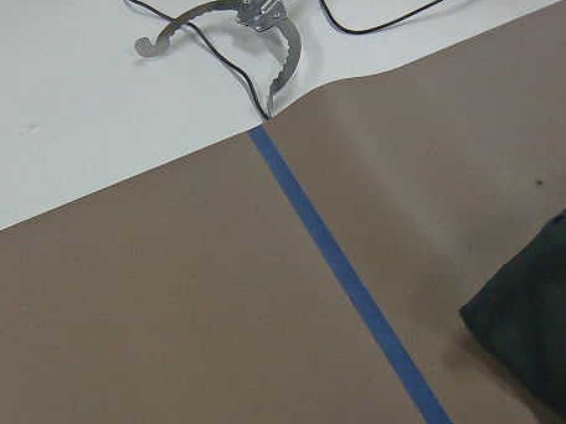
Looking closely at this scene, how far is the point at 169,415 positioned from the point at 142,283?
0.248ft

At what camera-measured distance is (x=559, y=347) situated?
0.882 ft

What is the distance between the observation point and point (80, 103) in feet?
1.780

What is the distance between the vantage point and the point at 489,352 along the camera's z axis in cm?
27.8

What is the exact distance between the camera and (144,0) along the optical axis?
62.7 centimetres

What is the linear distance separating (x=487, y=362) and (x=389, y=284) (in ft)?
0.193

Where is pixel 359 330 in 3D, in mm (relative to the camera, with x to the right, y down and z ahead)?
(38, 59, 289)

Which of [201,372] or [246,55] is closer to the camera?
[201,372]

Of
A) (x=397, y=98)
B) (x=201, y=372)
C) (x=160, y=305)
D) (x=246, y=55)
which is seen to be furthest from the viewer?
(x=246, y=55)

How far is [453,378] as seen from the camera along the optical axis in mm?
273

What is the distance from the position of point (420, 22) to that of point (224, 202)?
0.339 m

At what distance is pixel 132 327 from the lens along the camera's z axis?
29.8 cm

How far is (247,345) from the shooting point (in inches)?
11.35

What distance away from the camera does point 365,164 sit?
346mm

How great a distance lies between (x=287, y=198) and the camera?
338 mm

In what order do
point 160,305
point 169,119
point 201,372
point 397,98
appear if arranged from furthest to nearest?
point 169,119 > point 397,98 > point 160,305 > point 201,372

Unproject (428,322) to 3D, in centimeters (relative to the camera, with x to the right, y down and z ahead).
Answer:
(7.2, 5.5, 28.9)

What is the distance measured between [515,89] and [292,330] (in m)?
0.211

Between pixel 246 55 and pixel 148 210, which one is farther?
pixel 246 55

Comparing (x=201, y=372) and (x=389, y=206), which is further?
(x=389, y=206)

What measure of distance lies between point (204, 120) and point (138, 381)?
29.2 centimetres

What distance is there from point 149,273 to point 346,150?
0.138 m

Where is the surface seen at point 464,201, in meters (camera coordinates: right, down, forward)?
(0.100, -0.006, 0.328)
